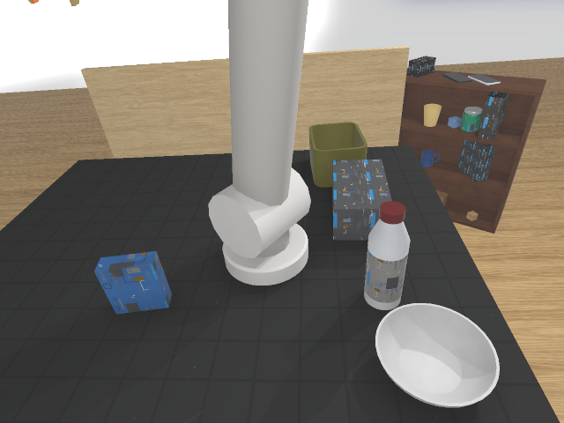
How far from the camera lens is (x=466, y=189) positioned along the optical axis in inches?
83.49

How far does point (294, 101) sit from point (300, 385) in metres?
0.329

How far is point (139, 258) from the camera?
49.5cm

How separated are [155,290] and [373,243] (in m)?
0.306

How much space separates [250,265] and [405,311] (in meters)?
0.225

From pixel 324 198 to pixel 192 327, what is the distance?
1.206 ft

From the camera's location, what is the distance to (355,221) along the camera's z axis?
0.603 m

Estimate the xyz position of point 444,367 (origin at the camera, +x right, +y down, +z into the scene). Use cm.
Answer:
(18.9, 18.2, 42.3)

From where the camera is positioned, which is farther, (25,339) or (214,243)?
(214,243)

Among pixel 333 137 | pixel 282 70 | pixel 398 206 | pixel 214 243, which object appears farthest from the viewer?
pixel 333 137

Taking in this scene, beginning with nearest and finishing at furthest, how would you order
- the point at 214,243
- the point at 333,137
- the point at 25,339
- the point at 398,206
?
the point at 398,206 < the point at 25,339 < the point at 214,243 < the point at 333,137

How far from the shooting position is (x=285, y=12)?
13.41 inches

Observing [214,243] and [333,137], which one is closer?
[214,243]

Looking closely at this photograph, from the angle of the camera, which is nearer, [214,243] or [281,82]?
[281,82]

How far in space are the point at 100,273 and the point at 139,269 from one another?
0.172ft

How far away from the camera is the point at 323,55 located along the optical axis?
3.158 feet

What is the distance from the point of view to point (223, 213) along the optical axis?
51.7cm

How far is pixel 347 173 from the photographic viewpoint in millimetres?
684

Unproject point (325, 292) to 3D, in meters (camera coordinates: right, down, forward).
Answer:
(0.064, 0.119, 0.536)

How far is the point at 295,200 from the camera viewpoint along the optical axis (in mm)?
531

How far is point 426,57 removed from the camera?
6.034 ft

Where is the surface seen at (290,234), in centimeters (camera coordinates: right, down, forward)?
(1.4, 3.8, 59.7)

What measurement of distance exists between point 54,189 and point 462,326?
890 millimetres
